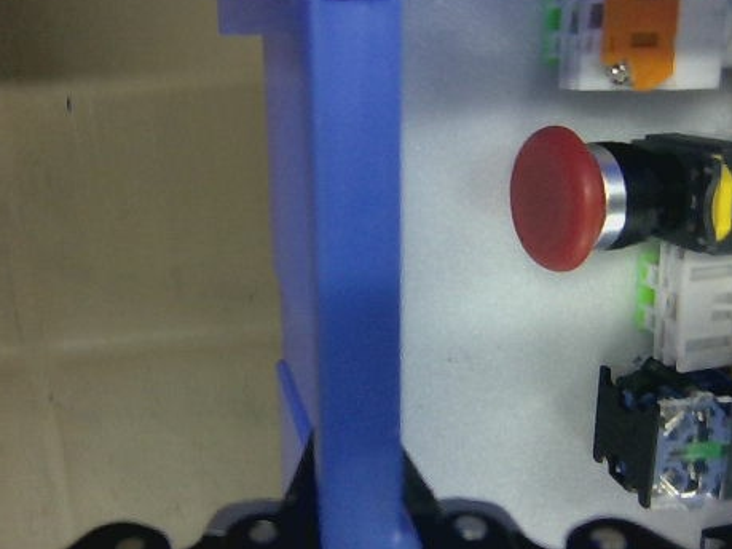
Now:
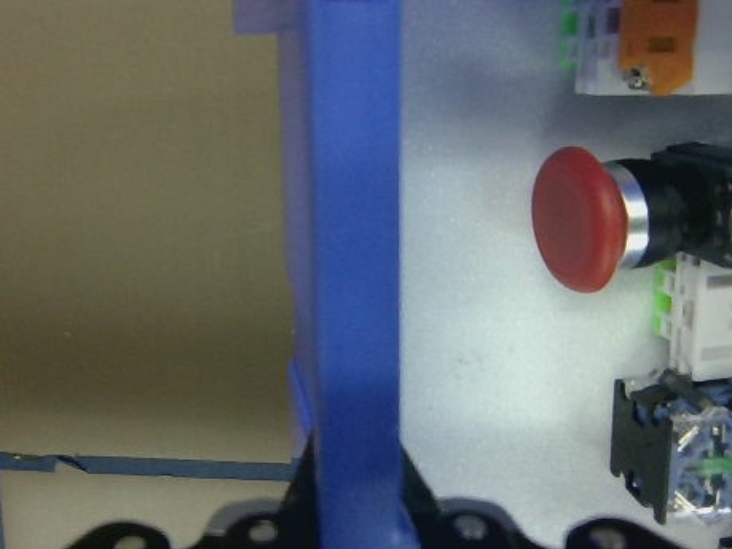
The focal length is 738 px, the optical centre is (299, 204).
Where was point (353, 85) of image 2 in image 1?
moved
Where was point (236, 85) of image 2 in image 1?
out of view
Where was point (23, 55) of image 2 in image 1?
out of view
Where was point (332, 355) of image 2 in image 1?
moved
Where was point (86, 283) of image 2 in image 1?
out of view
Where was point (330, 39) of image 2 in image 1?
moved
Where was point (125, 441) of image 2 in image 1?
out of view
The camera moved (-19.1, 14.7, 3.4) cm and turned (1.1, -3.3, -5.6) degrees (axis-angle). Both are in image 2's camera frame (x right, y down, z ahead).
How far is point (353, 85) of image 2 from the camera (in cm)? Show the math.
Same point in image 1: it moved, so can't triangulate
Depth by eye ≈ 9.1 cm
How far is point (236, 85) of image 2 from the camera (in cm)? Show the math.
Same point in image 1: out of view, so can't triangulate
Depth by eye ≈ 32.1 cm
